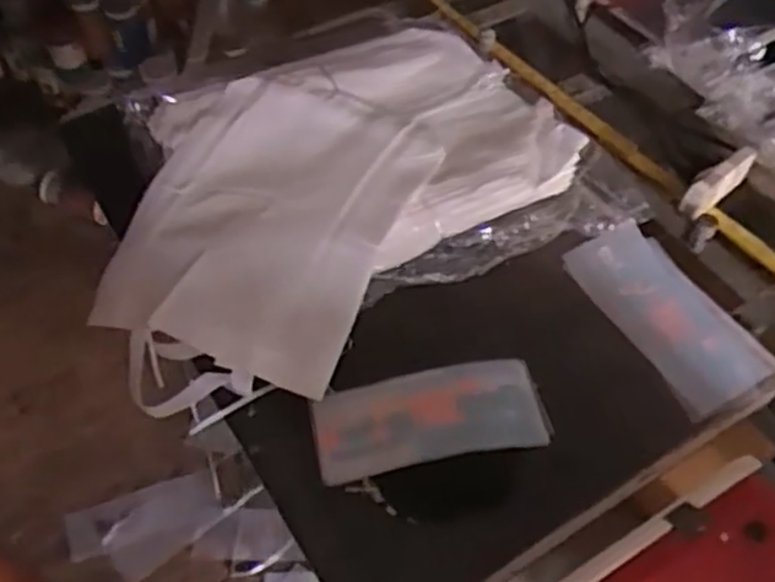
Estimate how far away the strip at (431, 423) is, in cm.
84.5
